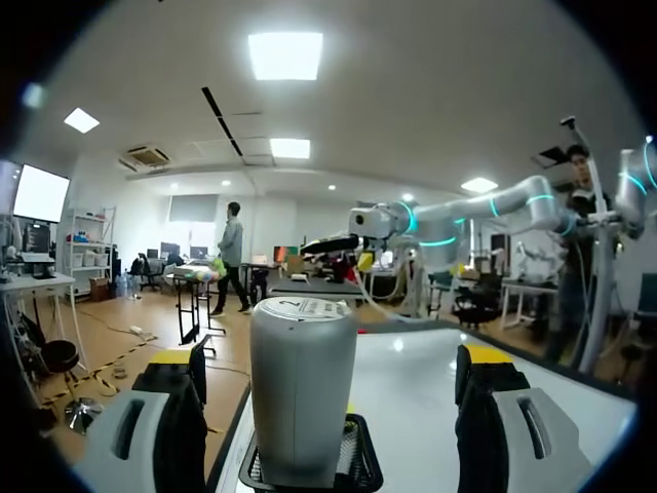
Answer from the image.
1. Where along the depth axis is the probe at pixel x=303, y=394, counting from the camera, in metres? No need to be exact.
Approximately 0.07 metres.
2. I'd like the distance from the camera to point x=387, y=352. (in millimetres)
Approximately 483 millimetres.
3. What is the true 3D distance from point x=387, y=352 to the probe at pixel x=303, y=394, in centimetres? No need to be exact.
Approximately 47 centimetres.
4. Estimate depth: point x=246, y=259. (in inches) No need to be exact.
Approximately 176 inches.
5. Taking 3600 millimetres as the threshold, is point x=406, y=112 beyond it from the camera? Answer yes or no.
No.
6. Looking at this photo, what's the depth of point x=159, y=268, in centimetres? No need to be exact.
Approximately 365 centimetres.
